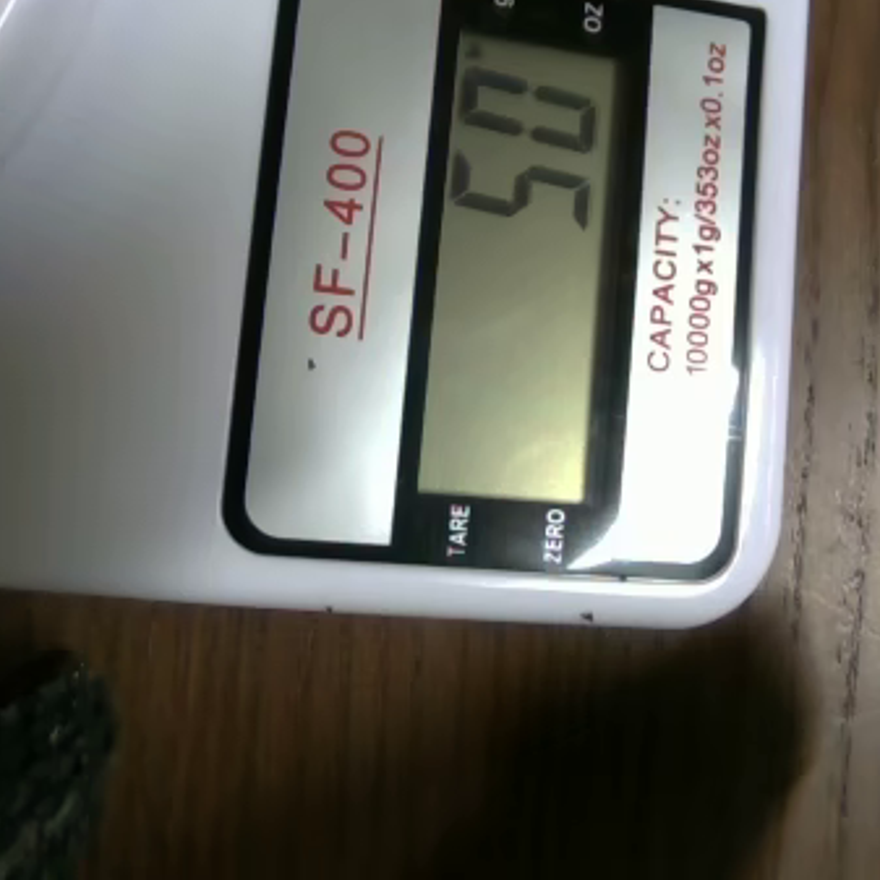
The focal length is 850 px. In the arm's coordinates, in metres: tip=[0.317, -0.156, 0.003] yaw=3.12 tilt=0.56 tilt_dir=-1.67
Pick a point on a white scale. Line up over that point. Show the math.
White scale: at (236, 254)
Going straight down, the gripper lands at: (500, 684)
Offset right in the image ≈ -0.030 m
Offset up in the image ≈ 0.049 m
Image right, in the arm's axes = (cos(yaw), sin(yaw)) = (cos(3.12), sin(3.12)) = (-1.000, 0.022)
Image up, in the arm's axes = (-sin(yaw), cos(yaw)) = (-0.022, -1.000)
Move = offset right * image right + offset up * image up = -0.030 * (-1.000, 0.022) + 0.049 * (-0.022, -1.000) = (0.029, -0.050) m
Target = tip + move = (0.317, -0.156) + (0.029, -0.050) = (0.346, -0.206) m
Length of the move = sqrt(0.029^2 + (-0.050)^2) = 0.058 m
Lined up before moving (within 0.02 m)? 0.058 >= 0.02, so no
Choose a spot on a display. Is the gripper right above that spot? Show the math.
Display: at (534, 121)
Going straight down, the gripper lands at: (500, 684)
Offset right in the image ≈ 0.002 m
Offset up in the image ≈ 0.067 m
Image right, in the arm's axes = (cos(yaw), sin(yaw)) = (cos(3.12), sin(3.12)) = (-1.000, 0.022)
Image up, in the arm's axes = (-sin(yaw), cos(yaw)) = (-0.022, -1.000)
Move = offset right * image right + offset up * image up = 0.002 * (-1.000, 0.022) + 0.067 * (-0.022, -1.000) = (-0.003, -0.067) m
Target = tip + move = (0.317, -0.156) + (-0.003, -0.067) = (0.314, -0.223) m
Length of the move = sqrt((-0.003)^2 + (-0.067)^2) = 0.067 m
Lined up (within 0.02 m)? 0.067 >= 0.02, so no
